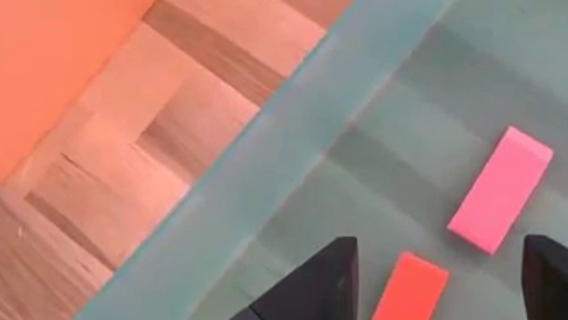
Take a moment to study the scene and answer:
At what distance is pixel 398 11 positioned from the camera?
22.3cm

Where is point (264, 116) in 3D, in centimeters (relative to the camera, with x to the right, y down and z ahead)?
(-0.5, -1.3, 17.1)

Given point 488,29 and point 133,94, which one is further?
point 133,94

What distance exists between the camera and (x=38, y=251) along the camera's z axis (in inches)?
9.95

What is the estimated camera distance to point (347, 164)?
0.231 metres

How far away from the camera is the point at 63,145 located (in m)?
0.259

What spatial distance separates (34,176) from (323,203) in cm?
12.5

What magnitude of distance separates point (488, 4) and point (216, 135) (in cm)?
13.1

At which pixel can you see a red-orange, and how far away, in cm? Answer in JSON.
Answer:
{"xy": [402, 317], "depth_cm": 20.5}

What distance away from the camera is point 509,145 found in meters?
0.210

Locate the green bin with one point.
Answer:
(267,147)

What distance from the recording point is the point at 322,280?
0.084 metres

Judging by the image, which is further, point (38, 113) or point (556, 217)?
point (38, 113)

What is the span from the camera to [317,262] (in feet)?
0.301

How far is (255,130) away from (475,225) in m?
0.096

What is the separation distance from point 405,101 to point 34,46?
0.461ft

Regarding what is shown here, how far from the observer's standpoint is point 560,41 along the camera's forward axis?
219 mm

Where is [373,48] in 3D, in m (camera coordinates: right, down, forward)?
(0.038, -0.047, 0.229)
